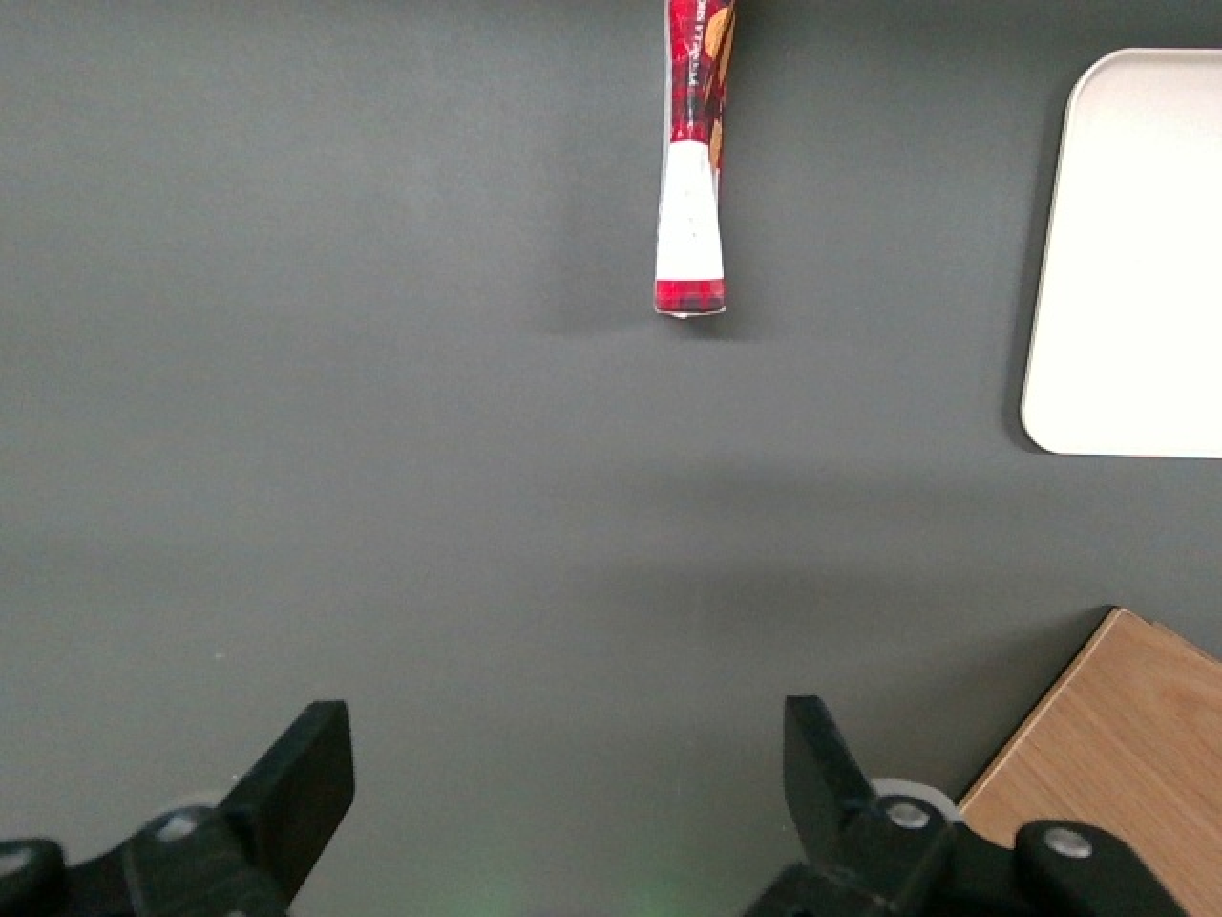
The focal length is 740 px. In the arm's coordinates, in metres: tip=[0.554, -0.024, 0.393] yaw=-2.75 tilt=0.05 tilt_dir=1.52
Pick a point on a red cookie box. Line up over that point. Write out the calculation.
Red cookie box: pixel (694, 174)
Going straight down, the gripper lands at: (608, 427)
Error right in the picture ~ 0.052 m
Error up in the picture ~ 0.156 m
Picture right, in the arm's axes = (cos(yaw), sin(yaw)) = (cos(-2.75), sin(-2.75)) = (-0.924, -0.382)
Picture up, in the arm's axes = (-sin(yaw), cos(yaw)) = (0.382, -0.924)
Move = error right * picture right + error up * picture up = 0.052 * (-0.924, -0.382) + 0.156 * (0.382, -0.924) = (0.012, -0.164) m
New position = tip + move = (0.554, -0.024) + (0.012, -0.164) = (0.566, -0.188) m
Length of the move = sqrt(0.012**2 + (-0.164)**2) = 0.164 m
Lined up already (within 0.02 m)? 0.164 >= 0.02, so no
